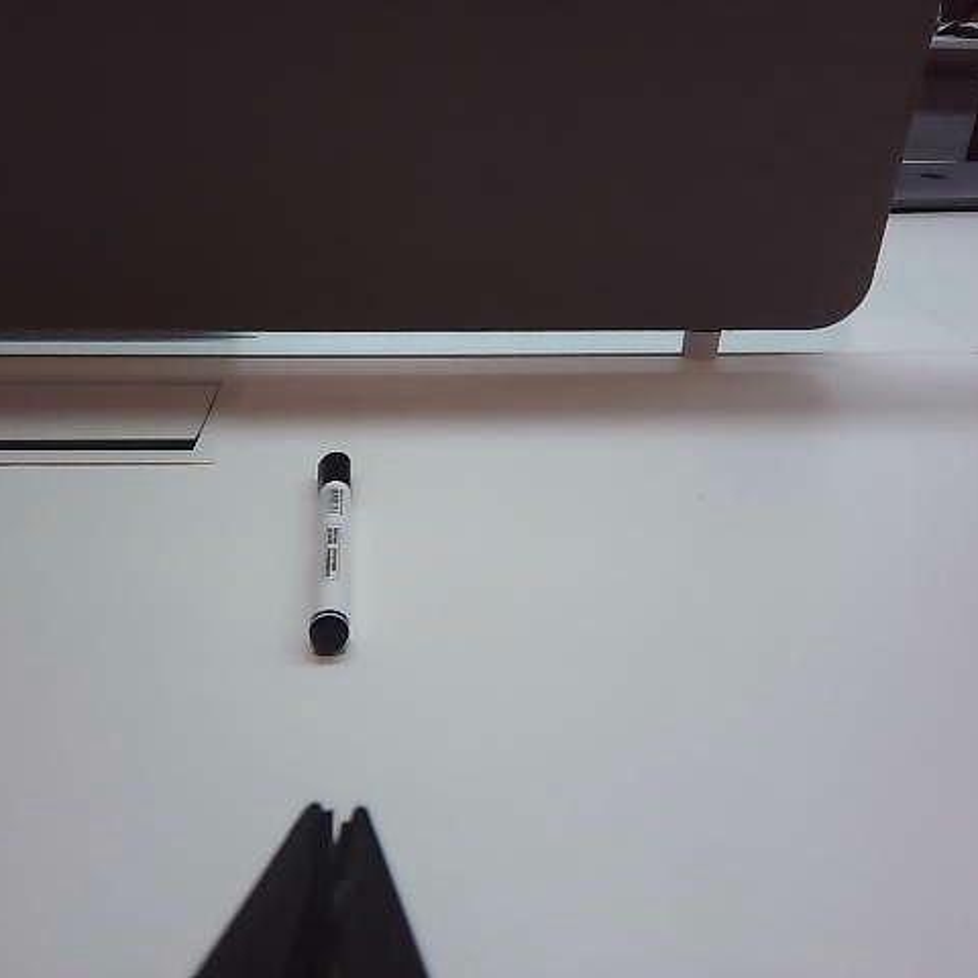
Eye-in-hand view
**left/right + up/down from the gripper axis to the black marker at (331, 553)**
Left: 1.5 in, down: 5.7 in

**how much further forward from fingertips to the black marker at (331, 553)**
Around 10.0 in

